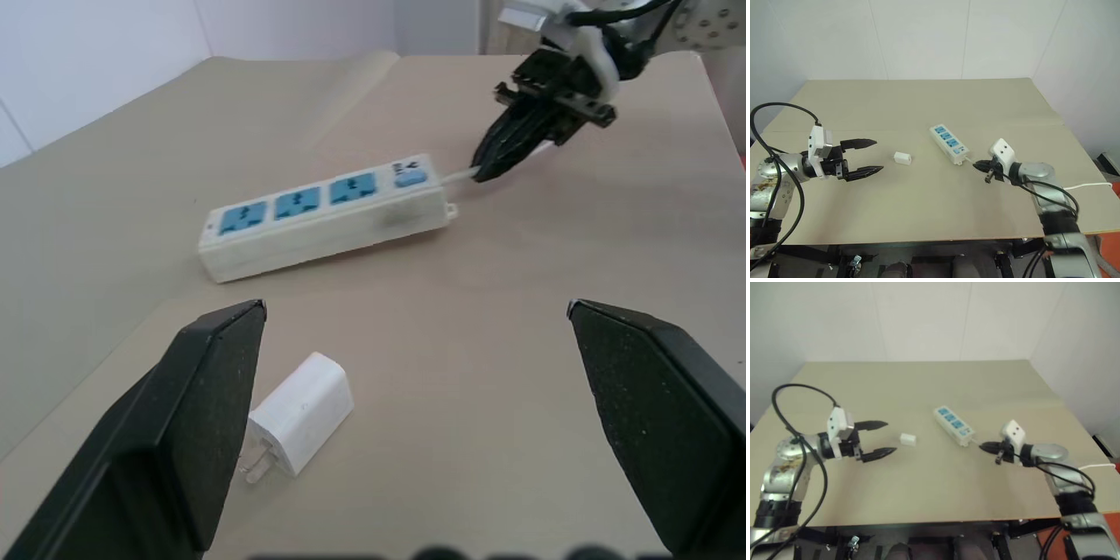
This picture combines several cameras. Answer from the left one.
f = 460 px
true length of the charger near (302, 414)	6.8 cm
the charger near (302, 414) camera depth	20.6 cm
